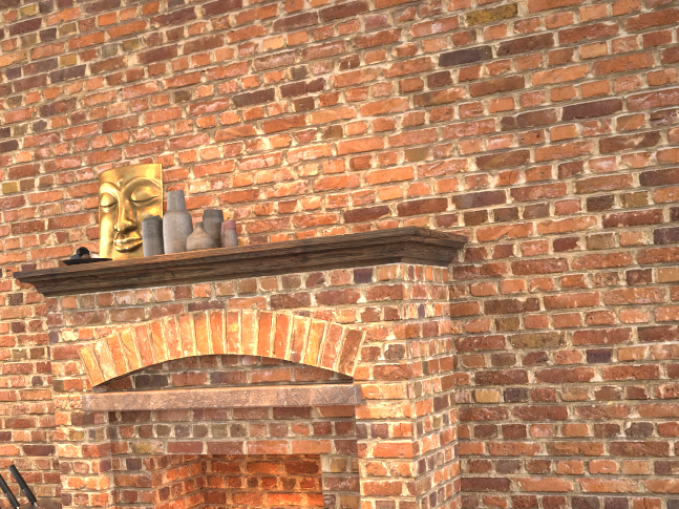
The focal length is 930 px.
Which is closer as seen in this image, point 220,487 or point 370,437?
point 370,437

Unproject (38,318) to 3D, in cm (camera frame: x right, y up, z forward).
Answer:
(-166, -35, 511)

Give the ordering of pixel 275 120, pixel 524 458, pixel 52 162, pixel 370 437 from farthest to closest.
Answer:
1. pixel 52 162
2. pixel 275 120
3. pixel 524 458
4. pixel 370 437

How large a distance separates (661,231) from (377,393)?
1294 mm

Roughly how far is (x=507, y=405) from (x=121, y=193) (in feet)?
7.26

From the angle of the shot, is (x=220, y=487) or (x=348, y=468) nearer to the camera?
(x=348, y=468)

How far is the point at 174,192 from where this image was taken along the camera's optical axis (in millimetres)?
4478

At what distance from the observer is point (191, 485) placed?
14.7ft

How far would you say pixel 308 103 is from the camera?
4436 mm

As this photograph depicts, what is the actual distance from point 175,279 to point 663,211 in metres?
2.03

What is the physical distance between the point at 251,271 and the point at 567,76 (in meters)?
1.52

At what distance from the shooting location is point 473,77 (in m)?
4.09

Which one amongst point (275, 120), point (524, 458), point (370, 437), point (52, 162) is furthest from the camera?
point (52, 162)

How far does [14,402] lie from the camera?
517 centimetres

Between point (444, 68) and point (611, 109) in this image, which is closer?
point (611, 109)

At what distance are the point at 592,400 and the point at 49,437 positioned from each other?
295 centimetres

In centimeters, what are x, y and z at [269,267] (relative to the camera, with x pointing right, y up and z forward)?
(-29, -5, 383)

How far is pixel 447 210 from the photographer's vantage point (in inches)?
162

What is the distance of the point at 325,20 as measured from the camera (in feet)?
14.5

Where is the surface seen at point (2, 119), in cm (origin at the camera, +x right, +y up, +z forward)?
(-186, 74, 526)

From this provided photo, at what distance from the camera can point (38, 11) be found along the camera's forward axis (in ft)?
17.0

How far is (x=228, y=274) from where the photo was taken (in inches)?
155

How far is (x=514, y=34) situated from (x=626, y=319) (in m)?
1.27
